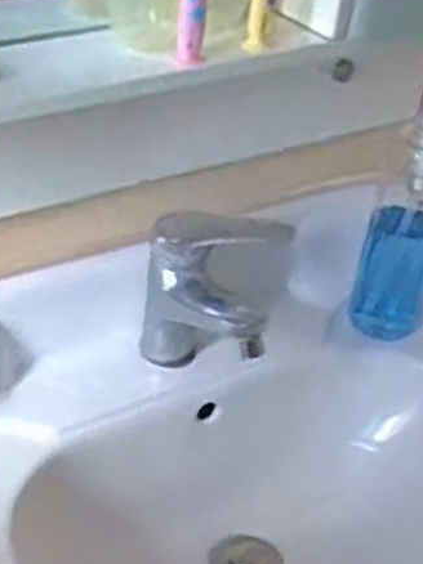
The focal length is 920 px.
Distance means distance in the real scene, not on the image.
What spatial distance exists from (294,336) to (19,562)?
0.356 metres

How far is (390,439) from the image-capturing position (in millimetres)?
845

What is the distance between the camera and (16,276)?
73.7 cm

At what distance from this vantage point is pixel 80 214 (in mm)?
778

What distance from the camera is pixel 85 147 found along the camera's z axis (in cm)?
75.9

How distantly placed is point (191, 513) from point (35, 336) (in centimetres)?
23.7

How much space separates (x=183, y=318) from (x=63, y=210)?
0.444 feet

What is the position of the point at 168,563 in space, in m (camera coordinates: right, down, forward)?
(-0.040, 0.266, 0.852)

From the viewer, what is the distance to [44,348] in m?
0.776

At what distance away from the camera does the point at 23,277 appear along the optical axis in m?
0.746

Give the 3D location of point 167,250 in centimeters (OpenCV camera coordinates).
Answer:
(-3.6, -2.5, 74.5)

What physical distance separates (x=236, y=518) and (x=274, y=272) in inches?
9.25

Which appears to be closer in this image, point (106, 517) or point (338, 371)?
point (106, 517)

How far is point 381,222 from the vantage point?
2.743 ft

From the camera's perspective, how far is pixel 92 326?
31.16 inches

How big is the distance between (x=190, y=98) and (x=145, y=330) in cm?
19.9

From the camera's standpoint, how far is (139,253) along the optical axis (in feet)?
2.594

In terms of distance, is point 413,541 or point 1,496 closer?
point 1,496

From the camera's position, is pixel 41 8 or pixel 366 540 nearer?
pixel 41 8

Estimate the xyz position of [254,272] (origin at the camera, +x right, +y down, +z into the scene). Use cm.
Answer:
(3.9, -0.8, 86.4)

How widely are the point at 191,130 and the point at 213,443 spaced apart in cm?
28.8
